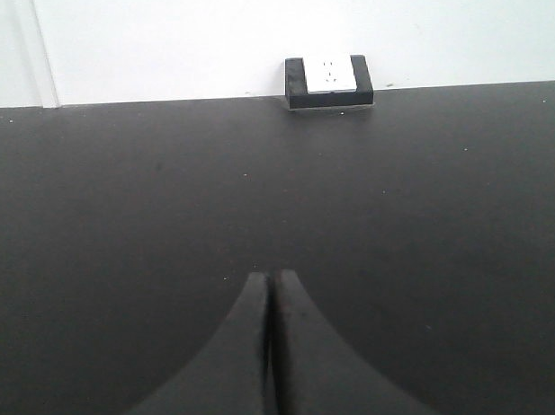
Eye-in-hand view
Operator: Need to know the nearer one: the spot at <10, 259> or the spot at <270, 316>.
Robot: the spot at <270, 316>
Operator: Calculate the distance from the spot at <11, 96> to the spot at <10, 259>. Use cm.
Robot: That's roughly 53.0 cm.
Operator: For my depth test, please say which of the spot at <107, 360> and the spot at <172, 401> is the farther object.
Robot: It's the spot at <107, 360>.
Operator: How far does the spot at <544, 274> lie from the point of view of this shot (cm)?
Robot: It's roughly 36.7 cm from the lens.
Operator: In terms of depth, which comes first from the camera: the spot at <161, 260> or the spot at <11, 96>?
Robot: I'd say the spot at <161, 260>.
Operator: Measure the spot at <544, 274> to the spot at <107, 360>, straight line. Use cm.
Robot: The distance is about 33.8 cm.
